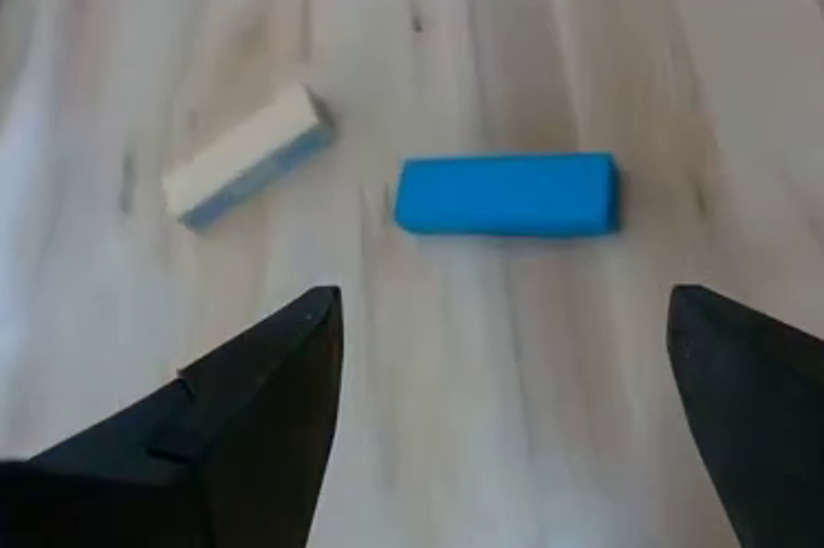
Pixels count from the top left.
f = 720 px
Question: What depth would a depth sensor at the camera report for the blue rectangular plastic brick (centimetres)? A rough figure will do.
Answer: Approx. 24 centimetres.

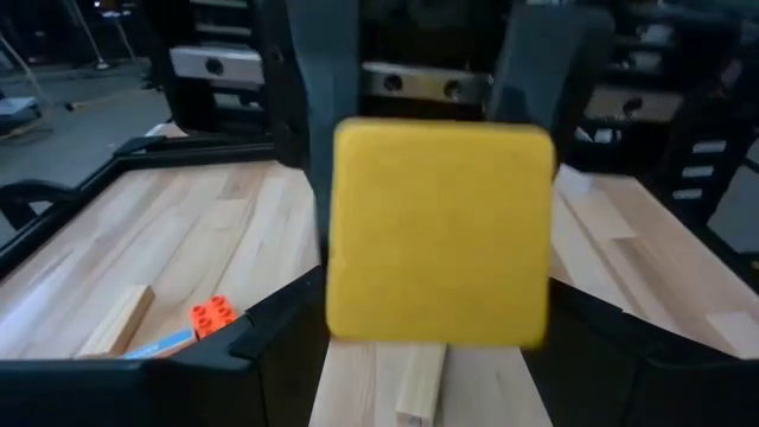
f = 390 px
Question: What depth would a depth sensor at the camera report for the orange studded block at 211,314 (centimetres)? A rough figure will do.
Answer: Approx. 32 centimetres.

